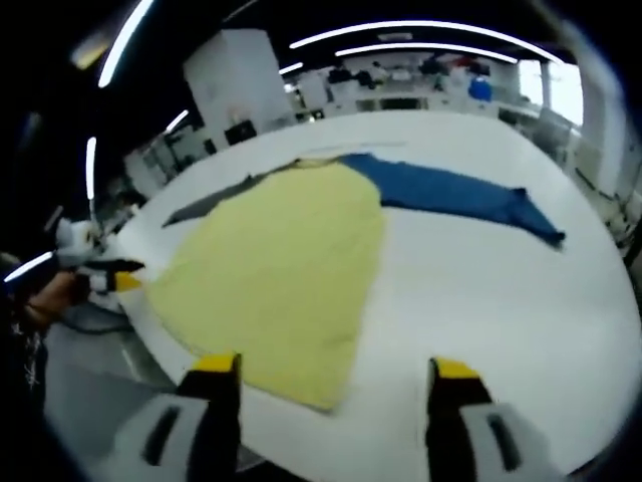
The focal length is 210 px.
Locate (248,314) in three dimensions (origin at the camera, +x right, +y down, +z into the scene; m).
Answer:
(-0.080, 0.054, 0.192)

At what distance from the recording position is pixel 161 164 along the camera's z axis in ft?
13.046

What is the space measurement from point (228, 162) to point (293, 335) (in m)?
0.950

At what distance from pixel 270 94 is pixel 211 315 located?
3.415 m

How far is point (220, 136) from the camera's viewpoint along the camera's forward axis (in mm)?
2519

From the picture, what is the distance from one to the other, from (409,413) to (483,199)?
0.270m

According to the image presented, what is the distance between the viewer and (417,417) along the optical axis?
0.325 feet

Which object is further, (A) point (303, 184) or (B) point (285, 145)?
(B) point (285, 145)

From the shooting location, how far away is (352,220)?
250mm

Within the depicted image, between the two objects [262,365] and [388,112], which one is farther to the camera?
[388,112]

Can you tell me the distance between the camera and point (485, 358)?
0.357ft

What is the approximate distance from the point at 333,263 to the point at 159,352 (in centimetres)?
24.6

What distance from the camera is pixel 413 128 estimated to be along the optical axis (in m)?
0.523

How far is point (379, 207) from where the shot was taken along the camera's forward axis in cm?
25.5

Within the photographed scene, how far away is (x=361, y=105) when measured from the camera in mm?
2005

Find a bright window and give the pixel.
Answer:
(567, 91)

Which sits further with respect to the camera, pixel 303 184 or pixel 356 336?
pixel 303 184

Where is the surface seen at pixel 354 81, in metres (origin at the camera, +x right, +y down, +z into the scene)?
(0.293, -2.121, 1.825)
